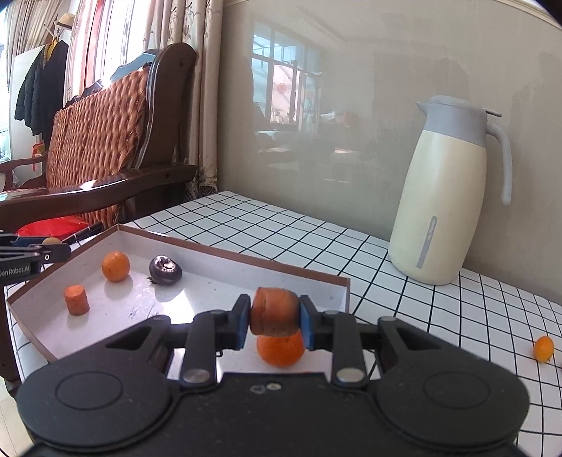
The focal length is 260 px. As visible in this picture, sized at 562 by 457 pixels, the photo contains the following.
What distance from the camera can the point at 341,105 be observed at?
1.506ft

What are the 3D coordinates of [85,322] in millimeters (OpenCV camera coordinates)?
(-207, 93, 221)

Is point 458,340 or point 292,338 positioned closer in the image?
point 292,338

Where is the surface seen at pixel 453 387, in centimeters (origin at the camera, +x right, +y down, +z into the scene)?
(4.3, 3.6, 4.4)

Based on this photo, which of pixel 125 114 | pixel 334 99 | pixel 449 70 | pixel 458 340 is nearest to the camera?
pixel 458 340

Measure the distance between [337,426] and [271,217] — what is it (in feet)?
1.60

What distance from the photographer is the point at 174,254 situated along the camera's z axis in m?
0.32

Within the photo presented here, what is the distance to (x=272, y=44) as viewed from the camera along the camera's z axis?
48.5cm

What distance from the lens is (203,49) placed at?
1.756 ft

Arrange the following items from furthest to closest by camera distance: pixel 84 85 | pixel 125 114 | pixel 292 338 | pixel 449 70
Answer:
1. pixel 84 85
2. pixel 125 114
3. pixel 449 70
4. pixel 292 338

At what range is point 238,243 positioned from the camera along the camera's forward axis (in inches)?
16.48

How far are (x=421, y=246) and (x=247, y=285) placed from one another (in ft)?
0.80

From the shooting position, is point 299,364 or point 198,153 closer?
point 299,364

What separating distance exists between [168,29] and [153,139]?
0.38m

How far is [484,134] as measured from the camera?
0.25 m

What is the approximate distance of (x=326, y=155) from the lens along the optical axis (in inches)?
20.26

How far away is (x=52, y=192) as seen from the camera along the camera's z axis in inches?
14.10

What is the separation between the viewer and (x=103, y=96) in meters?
0.68

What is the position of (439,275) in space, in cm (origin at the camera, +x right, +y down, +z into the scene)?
(24.0, 5.4, 32.5)

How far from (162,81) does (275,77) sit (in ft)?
0.90

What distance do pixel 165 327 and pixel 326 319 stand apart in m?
0.06

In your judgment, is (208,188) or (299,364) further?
(208,188)

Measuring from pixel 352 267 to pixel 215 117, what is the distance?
1.667ft
